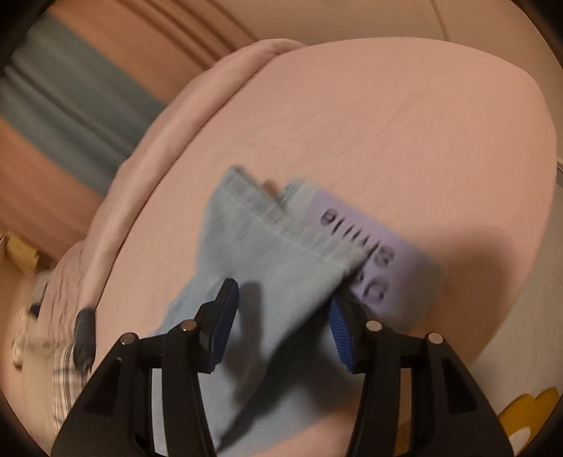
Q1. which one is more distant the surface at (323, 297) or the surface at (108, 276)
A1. the surface at (108, 276)

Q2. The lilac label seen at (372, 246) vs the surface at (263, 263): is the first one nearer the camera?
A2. yes

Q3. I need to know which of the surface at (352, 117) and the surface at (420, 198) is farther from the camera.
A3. the surface at (352, 117)

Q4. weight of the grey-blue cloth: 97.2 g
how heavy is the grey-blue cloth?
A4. 97.2 g

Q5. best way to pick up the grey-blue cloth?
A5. Pinch a raised fold of the fabric between the fingers and lift gently.

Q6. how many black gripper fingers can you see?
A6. There are two black gripper fingers.

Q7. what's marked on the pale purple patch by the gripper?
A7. dark round, letter-like marks

